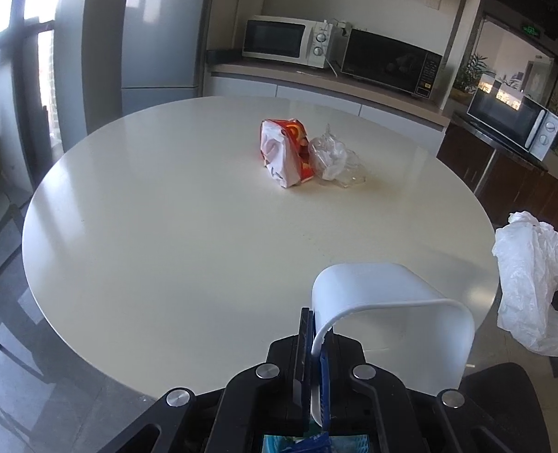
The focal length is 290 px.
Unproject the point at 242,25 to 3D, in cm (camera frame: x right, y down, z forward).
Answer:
(-23.3, -110.7, 126.7)

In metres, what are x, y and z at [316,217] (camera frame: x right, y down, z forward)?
(0.042, -0.010, 0.321)

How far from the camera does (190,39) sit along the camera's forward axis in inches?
42.85

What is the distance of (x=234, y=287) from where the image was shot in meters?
0.23

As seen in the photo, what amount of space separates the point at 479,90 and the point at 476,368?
1.26 meters

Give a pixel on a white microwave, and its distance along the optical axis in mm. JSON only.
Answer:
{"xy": [285, 40], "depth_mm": 1184}

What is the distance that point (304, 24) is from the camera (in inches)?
43.44

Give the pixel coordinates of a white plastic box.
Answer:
(396,313)

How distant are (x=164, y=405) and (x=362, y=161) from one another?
0.47m

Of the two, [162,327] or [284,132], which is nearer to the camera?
[162,327]

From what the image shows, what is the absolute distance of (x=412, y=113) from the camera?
104.9 centimetres

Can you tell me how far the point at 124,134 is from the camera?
18.94 inches

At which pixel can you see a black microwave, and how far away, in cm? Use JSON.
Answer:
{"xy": [391, 61], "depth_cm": 106.4}

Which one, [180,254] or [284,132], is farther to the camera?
[284,132]

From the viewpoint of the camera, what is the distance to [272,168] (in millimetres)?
368

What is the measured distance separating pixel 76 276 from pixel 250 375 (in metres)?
0.23

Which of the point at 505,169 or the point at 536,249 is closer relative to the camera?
the point at 536,249

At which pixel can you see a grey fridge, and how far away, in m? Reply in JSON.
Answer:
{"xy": [167, 31], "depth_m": 1.067}

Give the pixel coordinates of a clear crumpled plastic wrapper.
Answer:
[334,160]

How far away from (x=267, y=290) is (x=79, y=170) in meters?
0.37

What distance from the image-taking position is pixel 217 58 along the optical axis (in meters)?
1.20

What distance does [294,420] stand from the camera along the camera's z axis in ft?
0.20
